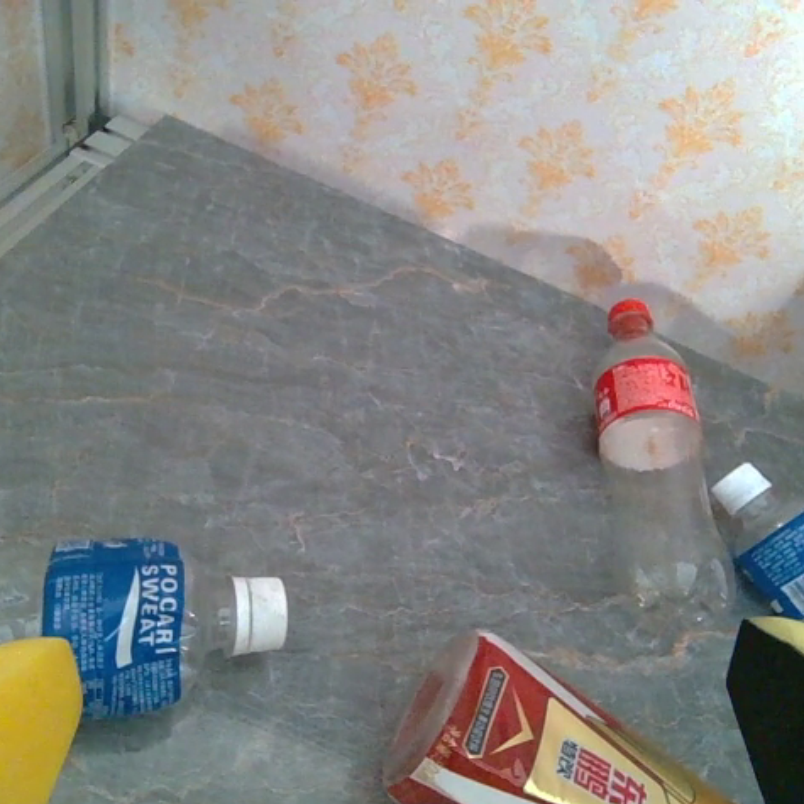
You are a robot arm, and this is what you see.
Should someone behind the camera, looking the same way, grab the white-capped blue-labelled bottle at 114,610 with their left or right hand if they want to reach across their body?
right
From the camera's viewpoint, should the white-capped blue-labelled bottle at 114,610 be moved left or right to close the sideways gap to the red-capped red-labelled bottle at 647,398?
right
When a scanner sweeps this picture from top to bottom, does it reach the red-capped red-labelled bottle at 647,398 later than the white-capped blue-labelled bottle at 114,610?
no
Which side edge of the frame is the red-capped red-labelled bottle at 647,398 farthest from: right or left?
left
